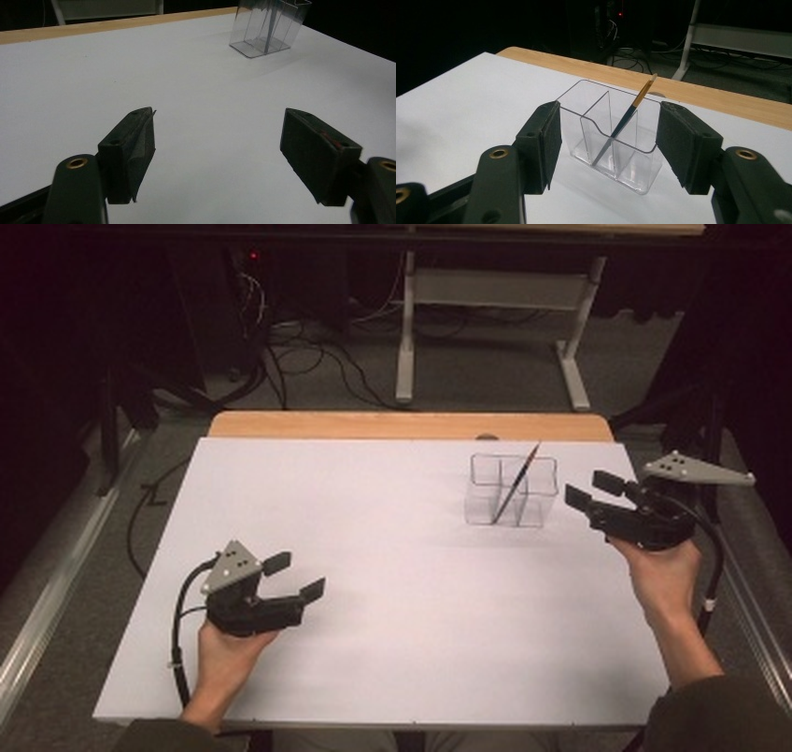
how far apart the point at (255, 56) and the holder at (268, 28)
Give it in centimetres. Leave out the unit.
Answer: 5.0
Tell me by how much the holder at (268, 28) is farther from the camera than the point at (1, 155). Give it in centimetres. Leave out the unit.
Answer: 16.7
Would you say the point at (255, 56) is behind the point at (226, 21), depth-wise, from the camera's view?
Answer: no
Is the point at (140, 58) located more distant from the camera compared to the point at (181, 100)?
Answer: yes
